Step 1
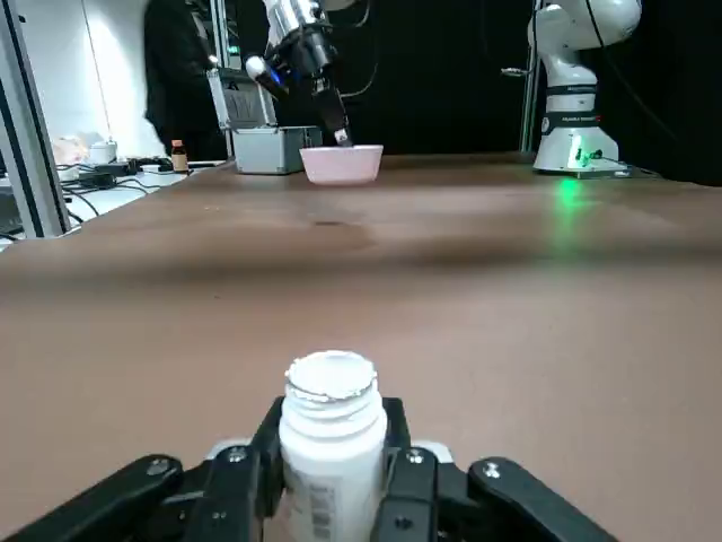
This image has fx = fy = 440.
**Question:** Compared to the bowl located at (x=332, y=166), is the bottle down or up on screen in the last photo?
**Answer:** Down.

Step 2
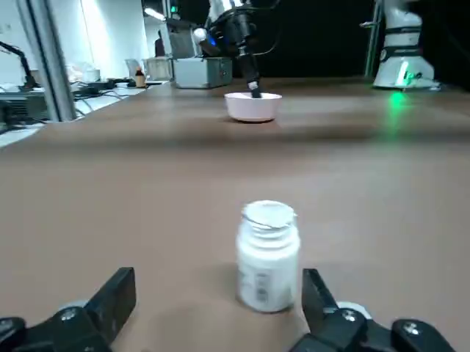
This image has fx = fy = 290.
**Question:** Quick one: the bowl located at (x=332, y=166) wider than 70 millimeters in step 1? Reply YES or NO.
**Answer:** NO.

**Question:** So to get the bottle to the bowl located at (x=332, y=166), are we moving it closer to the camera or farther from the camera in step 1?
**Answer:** Farther.

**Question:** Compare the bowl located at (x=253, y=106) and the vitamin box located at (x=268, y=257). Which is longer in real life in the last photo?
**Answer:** The bowl.

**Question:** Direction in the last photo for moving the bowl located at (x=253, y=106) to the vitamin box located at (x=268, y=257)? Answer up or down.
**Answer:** Down.

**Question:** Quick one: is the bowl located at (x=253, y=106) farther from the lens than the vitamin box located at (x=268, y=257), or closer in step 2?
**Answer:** Farther.

